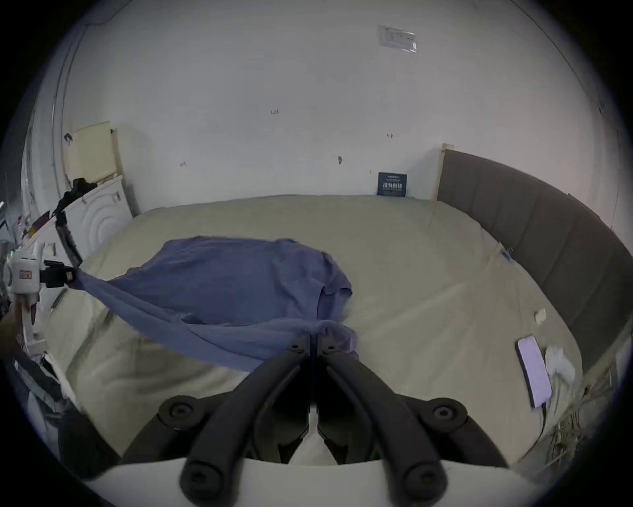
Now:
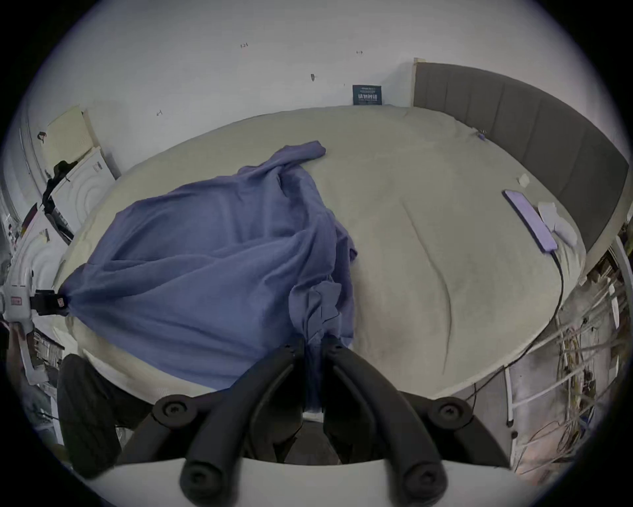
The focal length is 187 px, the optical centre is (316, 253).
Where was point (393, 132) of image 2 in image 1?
[419, 266]
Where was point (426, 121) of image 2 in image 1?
[452, 235]
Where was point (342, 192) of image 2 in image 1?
hidden
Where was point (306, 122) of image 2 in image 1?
[327, 231]
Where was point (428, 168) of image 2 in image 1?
[447, 339]
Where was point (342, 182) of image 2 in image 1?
hidden
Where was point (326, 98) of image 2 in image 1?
[350, 185]
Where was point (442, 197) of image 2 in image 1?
[451, 386]
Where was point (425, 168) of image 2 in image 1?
[444, 340]
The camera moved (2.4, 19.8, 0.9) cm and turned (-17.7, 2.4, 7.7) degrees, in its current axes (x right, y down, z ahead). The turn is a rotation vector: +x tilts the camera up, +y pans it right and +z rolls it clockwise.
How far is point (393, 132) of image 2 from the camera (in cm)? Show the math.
Same point in image 1: (419, 266)
Lens distortion: too large to triangulate
Depth ≈ 41.5 cm
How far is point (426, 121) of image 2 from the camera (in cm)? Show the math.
Same point in image 1: (452, 235)
Lens distortion: too large to triangulate
Depth ≈ 49.8 cm
